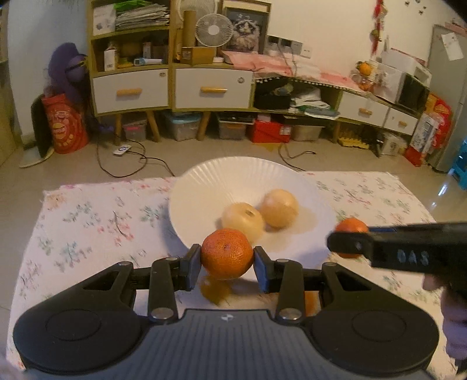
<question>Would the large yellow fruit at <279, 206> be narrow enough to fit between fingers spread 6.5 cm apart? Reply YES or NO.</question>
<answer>YES</answer>
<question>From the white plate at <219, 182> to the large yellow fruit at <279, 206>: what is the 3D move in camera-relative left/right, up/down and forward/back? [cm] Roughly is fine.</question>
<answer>right: 8, then down: 3, then back: 5</answer>
